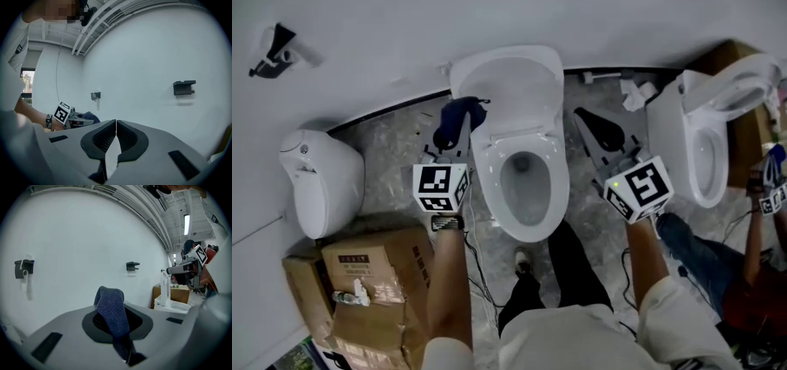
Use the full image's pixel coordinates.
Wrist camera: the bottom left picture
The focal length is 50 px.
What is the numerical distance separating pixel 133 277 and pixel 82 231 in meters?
0.821

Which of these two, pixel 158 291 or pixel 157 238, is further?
pixel 157 238

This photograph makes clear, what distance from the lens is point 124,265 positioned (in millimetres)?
665

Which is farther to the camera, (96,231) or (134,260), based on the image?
(134,260)

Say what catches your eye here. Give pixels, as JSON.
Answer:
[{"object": "knitted cloth", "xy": [111, 309]}]

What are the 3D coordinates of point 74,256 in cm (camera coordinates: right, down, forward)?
(-34.1, -16.1, 37.0)

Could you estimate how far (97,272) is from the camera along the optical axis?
48.4 centimetres

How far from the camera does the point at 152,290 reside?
1158mm

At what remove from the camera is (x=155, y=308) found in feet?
2.516

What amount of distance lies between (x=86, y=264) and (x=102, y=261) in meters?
0.150

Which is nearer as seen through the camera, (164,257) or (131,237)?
(131,237)

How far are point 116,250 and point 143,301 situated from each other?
3.347ft

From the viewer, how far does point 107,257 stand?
1.770 ft

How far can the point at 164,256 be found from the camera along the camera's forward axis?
7.301 ft

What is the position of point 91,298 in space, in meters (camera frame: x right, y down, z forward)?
(-0.220, 0.206, 0.450)

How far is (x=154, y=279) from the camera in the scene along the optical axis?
120.4cm

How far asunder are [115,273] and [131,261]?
31.9cm

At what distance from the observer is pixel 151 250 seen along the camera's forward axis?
1.142 metres
